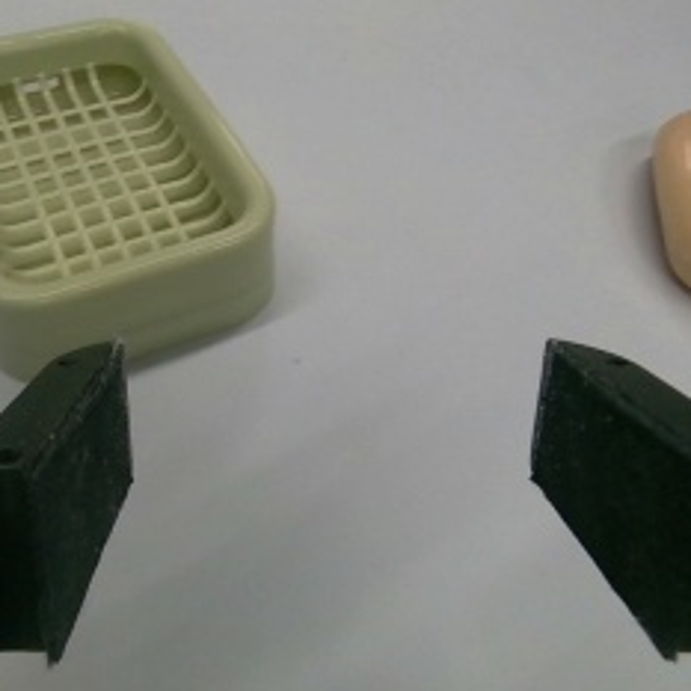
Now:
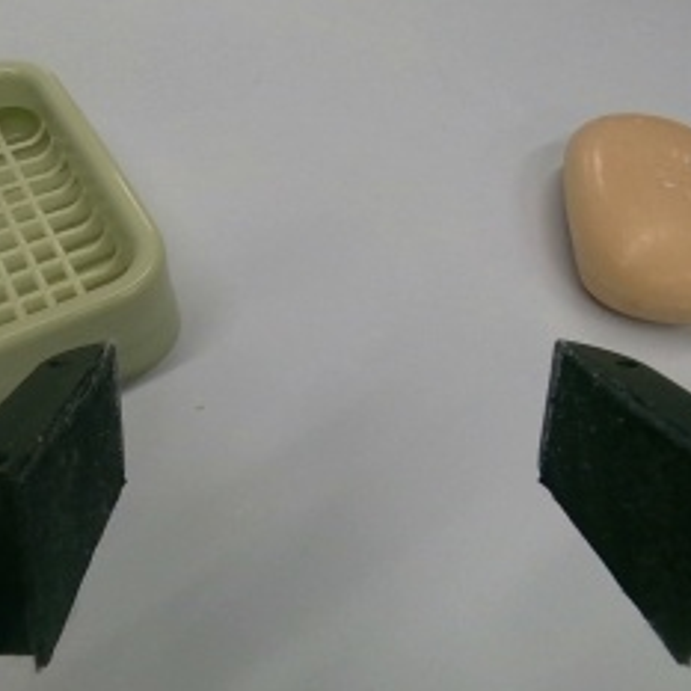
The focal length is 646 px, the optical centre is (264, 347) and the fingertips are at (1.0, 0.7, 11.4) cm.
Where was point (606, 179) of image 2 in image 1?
out of view
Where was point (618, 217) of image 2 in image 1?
out of view
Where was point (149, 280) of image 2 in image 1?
[256, 232]
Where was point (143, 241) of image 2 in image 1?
[252, 195]
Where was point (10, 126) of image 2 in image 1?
[110, 83]
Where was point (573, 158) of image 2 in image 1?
[664, 149]
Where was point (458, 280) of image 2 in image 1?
[547, 259]
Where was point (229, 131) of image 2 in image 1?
[319, 106]
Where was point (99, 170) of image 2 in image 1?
[206, 127]
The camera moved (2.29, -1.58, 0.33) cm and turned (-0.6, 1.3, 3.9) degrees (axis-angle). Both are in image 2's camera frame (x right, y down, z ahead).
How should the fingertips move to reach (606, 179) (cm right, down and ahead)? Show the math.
Same point in image 1: out of view, so can't triangulate
Depth by eye ≈ 21.2 cm
Right of the camera = (x − centre x) × depth / focal length = (606 − 264) × 21.2 / 646 = 11.2 cm
Down from the camera = (y − centre y) × depth / focal length = (179 − 347) × 21.2 / 646 = -5.5 cm
From the fingertips = (right, down, depth) − fingertips = (11.2, -5.5, 21.2) − (1.0, 0.7, 11.4) = (10.2, -6.2, 9.8) cm
Between the fingers? no
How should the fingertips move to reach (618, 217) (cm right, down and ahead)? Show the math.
Same point in image 1: out of view, so can't triangulate
Depth by eye ≈ 20.2 cm
Right of the camera = (x − centre x) × depth / focal length = (618 − 264) × 20.2 / 646 = 11.1 cm
Down from the camera = (y − centre y) × depth / focal length = (217 − 347) × 20.2 / 646 = -4.1 cm
From the fingertips = (right, down, depth) − fingertips = (11.1, -4.1, 20.2) − (1.0, 0.7, 11.4) = (10.1, -4.8, 8.8) cm
Between the fingers? no
